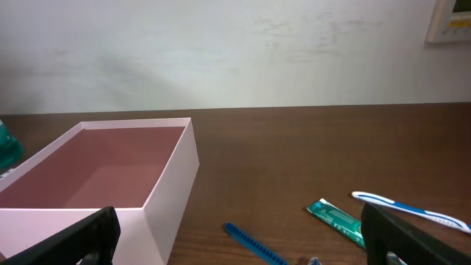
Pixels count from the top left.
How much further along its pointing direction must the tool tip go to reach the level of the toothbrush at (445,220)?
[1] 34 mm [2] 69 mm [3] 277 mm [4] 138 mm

4

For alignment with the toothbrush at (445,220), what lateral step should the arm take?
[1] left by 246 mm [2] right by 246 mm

2

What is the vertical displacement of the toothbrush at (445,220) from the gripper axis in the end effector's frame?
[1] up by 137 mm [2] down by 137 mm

2

